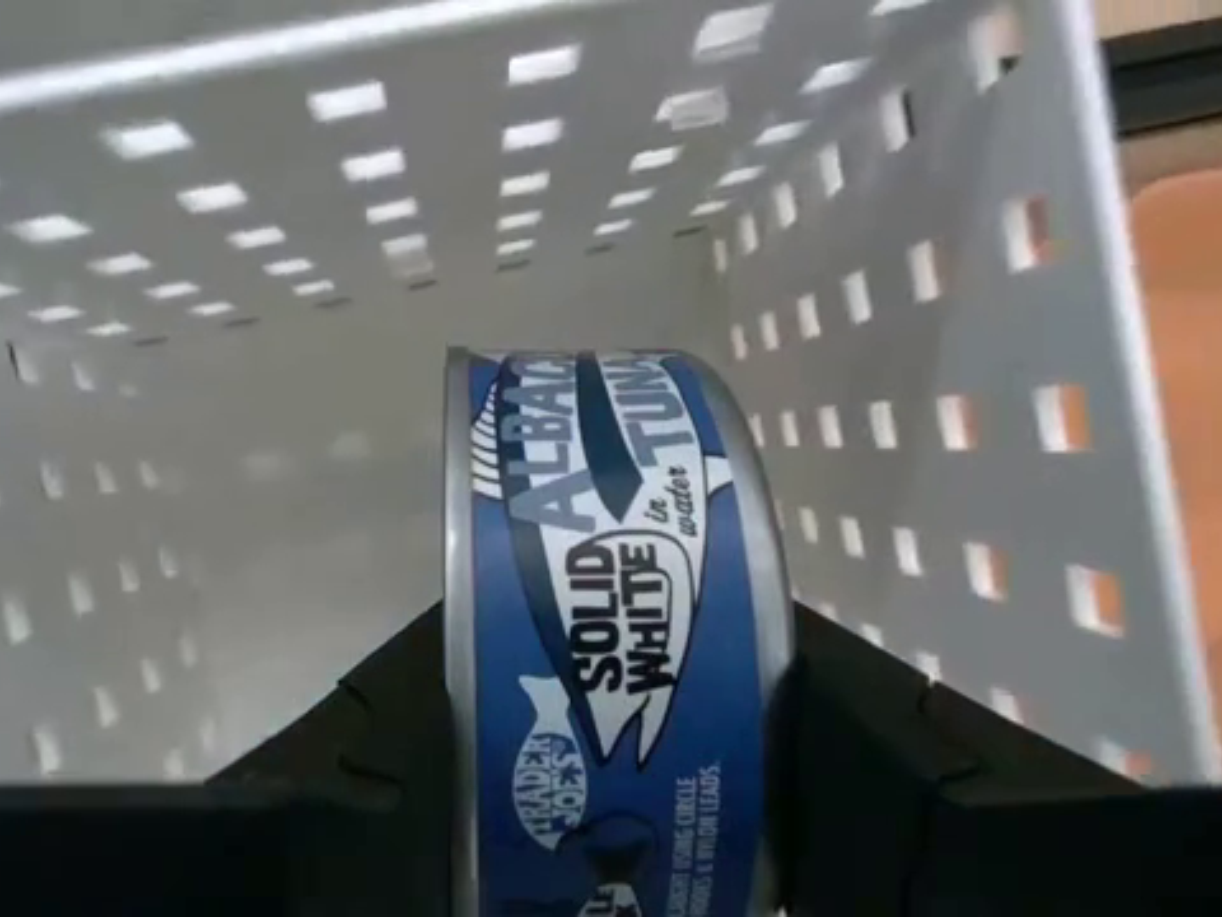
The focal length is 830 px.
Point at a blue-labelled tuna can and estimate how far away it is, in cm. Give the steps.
Location: (617, 597)
Edges: (446, 632), (790, 632)
Apparent size = 790 - 446 = 344 px
Physical size ≈ 3.3 cm
Depth = focal length · physical size / apparent size = 830 · 3.3 / 344 = 8.0 cm
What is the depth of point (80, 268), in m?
0.117
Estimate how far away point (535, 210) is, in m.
0.138
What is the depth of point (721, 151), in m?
0.126
